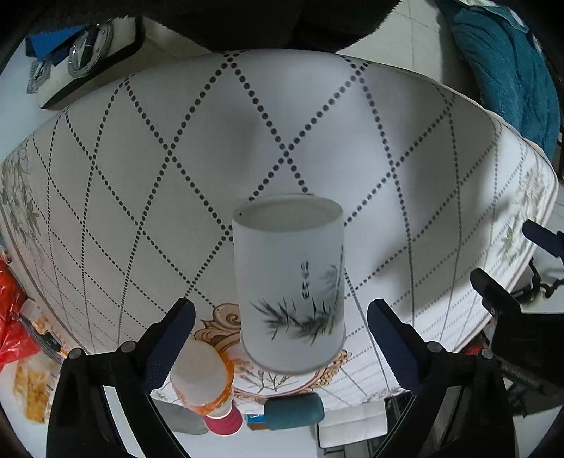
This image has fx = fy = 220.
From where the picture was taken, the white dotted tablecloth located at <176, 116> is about 11.1cm away.
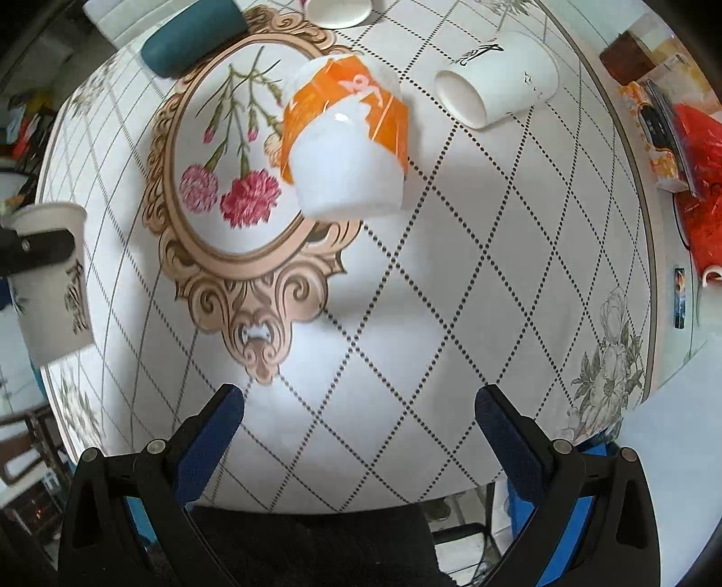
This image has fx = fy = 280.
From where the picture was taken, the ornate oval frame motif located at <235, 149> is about 19.5cm away.
